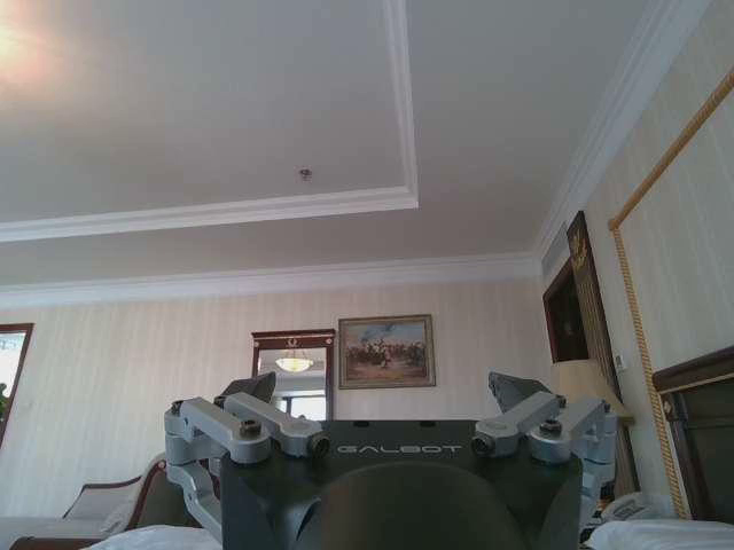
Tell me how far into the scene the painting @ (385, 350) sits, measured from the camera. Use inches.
148.2 inches or so.

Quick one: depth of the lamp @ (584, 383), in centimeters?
I'd say 216.9 centimeters.

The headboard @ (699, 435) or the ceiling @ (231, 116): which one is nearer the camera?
It's the headboard.

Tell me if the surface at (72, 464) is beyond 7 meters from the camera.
No

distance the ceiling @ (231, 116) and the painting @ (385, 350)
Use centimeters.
roughly 219.4 centimeters

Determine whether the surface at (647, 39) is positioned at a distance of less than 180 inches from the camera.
Yes

